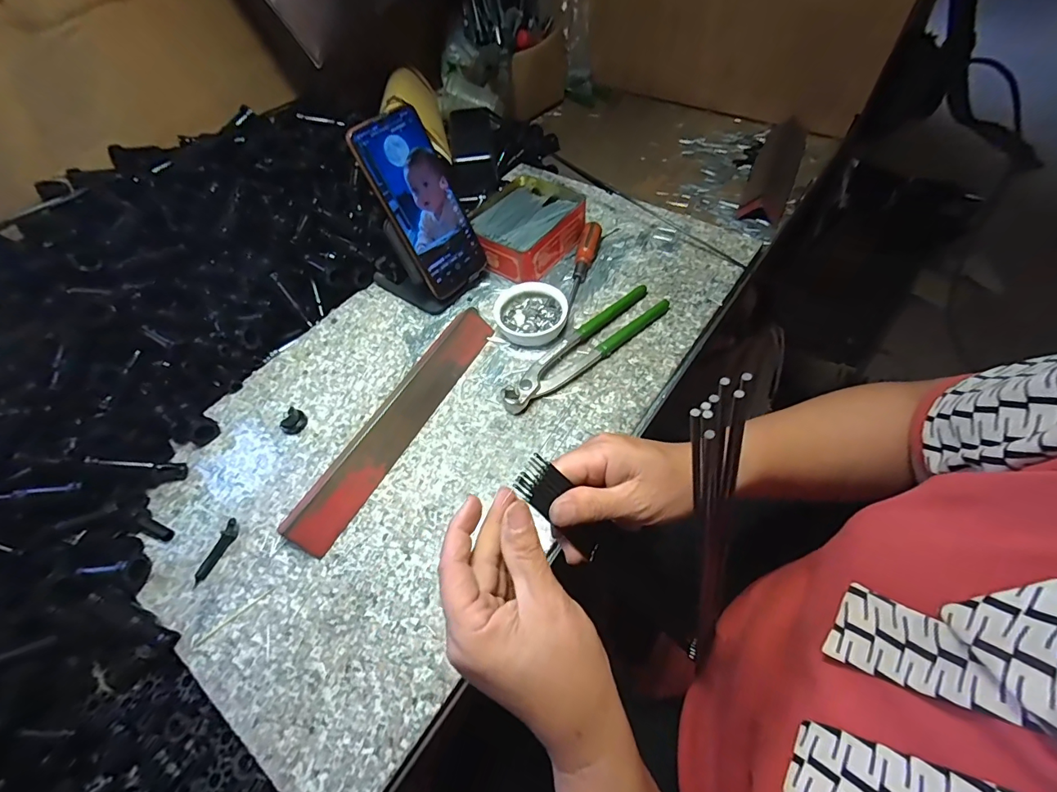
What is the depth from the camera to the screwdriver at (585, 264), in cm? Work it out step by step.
Edges: (597, 222), (567, 320)
Real size across the view: about 11.0 cm
Size in the image = sqrt((597 - 567)^2 + (320 - 222)^2) = 102 px
Focal length: about 460 px
Depth = focal length * real size / size in the image = 460 * 11.0 / 102 = 49.6 cm
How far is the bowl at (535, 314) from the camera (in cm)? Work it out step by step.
Edges: (492, 313), (568, 313)
Real size across the view: about 7.6 cm
Size in the image = 568 - 492 = 76 px
Depth = focal length * real size / size in the image = 460 * 7.6 / 76 = 46.0 cm
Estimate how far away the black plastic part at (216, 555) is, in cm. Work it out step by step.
Edges: (236, 520), (195, 586)
Real size across the view: about 6.1 cm
Size in the image = sqrt((236 - 195)^2 + (586 - 520)^2) = 78 px
Depth = focal length * real size / size in the image = 460 * 6.1 / 78 = 36.0 cm
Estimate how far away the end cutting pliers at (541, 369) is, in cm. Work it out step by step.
Edges: (505, 410), (667, 299)
Real size across the view: about 18.9 cm
Size in the image = sqrt((667 - 505)^2 + (410 - 299)^2) = 196 px
Depth = focal length * real size / size in the image = 460 * 18.9 / 196 = 44.4 cm
